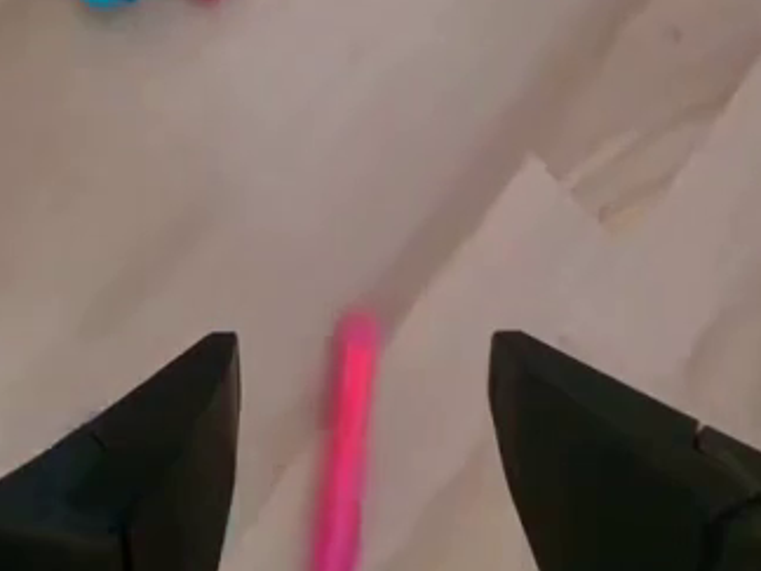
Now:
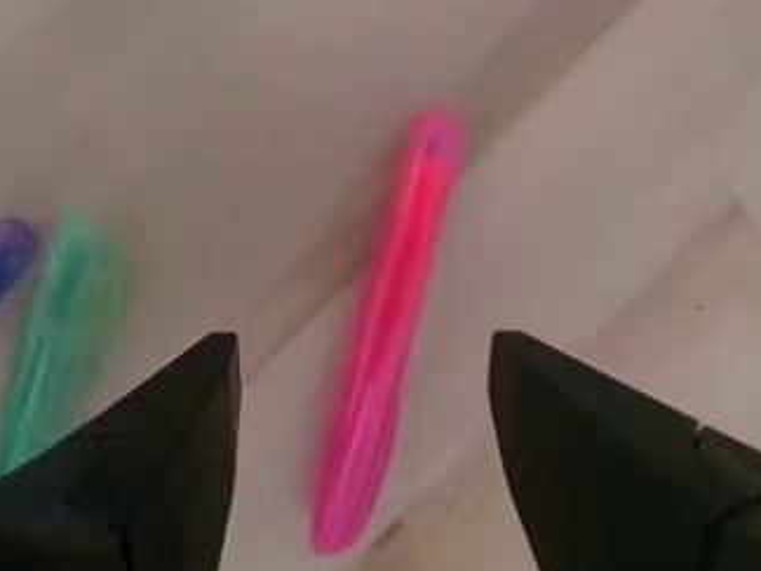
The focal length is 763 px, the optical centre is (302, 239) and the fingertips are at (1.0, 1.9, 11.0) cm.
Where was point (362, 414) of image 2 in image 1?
[338, 517]
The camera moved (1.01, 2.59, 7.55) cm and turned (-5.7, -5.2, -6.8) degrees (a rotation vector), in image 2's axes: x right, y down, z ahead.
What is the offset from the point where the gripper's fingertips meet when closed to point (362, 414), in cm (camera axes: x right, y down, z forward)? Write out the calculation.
Same point in image 1: (338, 517)
Lens distortion: small, but the shift is too small to rely on once the turn is undone
Depth by eye ≈ 14.6 cm
Right of the camera = (x - centre x) · depth / focal length = (362 - 302) · 14.6 / 763 = 1.1 cm
Down from the camera = (y - centre y) · depth / focal length = (414 - 239) · 14.6 / 763 = 3.3 cm
From the fingertips = (right, down, depth) - fingertips = (1.1, 3.3, 14.6) - (1.0, 1.9, 11.0) = (0.1, 1.4, 3.6) cm
Between the fingers? no
